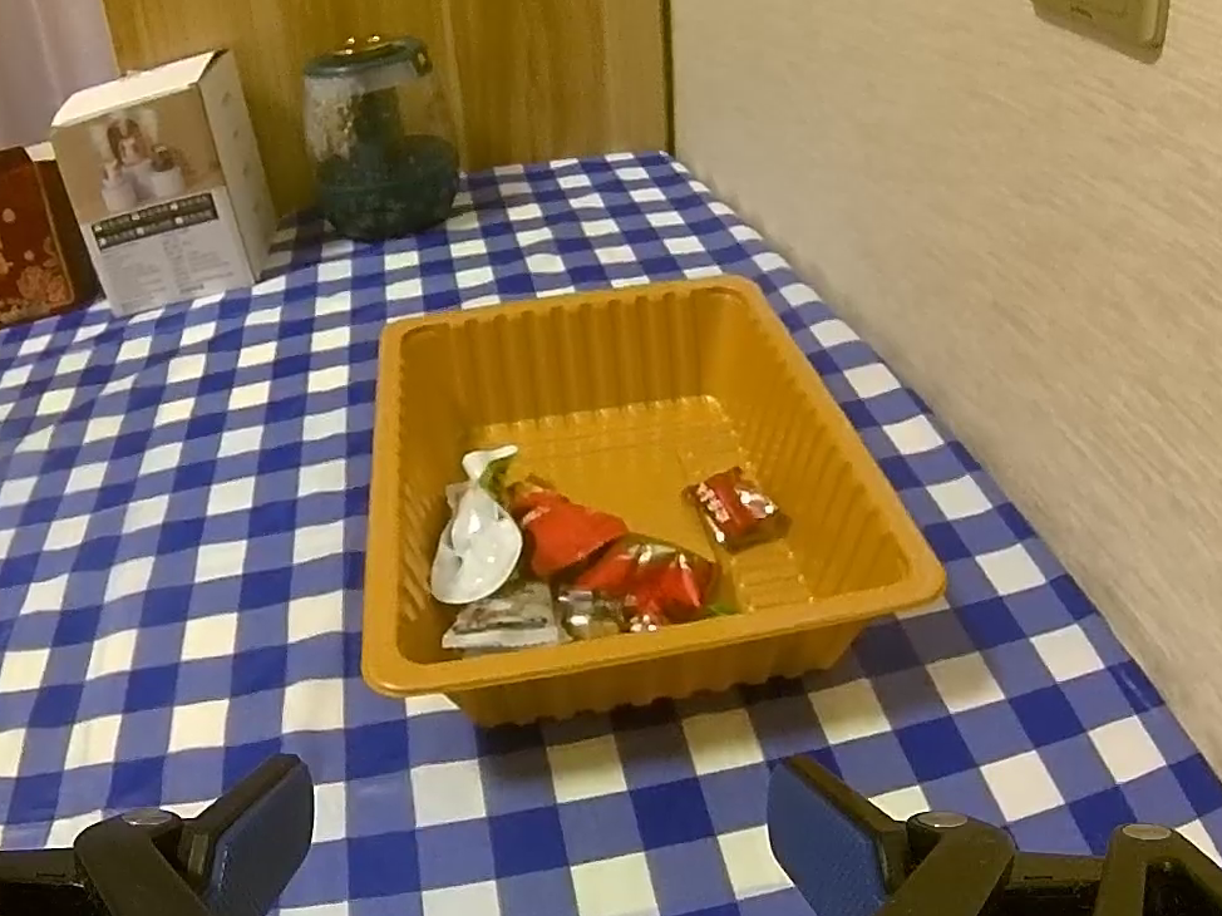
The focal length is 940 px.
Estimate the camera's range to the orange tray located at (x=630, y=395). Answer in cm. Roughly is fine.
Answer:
54
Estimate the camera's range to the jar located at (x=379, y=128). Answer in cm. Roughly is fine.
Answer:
71
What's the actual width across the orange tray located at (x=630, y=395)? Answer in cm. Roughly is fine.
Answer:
21
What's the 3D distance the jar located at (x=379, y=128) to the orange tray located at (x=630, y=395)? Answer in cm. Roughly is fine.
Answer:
35
